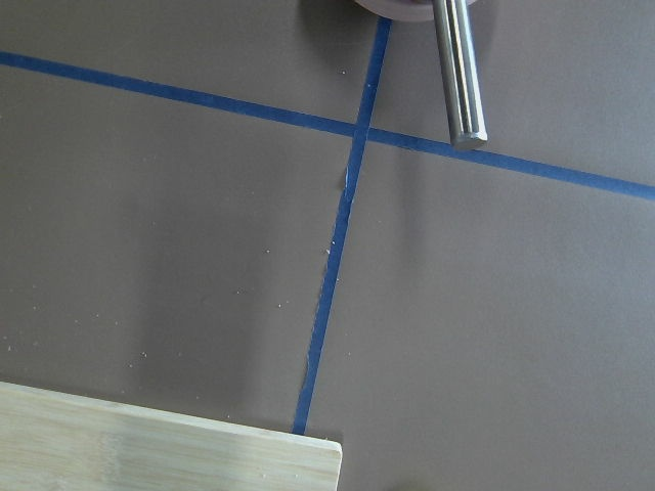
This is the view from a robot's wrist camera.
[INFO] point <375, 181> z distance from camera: 14 inches
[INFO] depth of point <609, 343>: 15 inches
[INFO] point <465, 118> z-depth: 10 inches
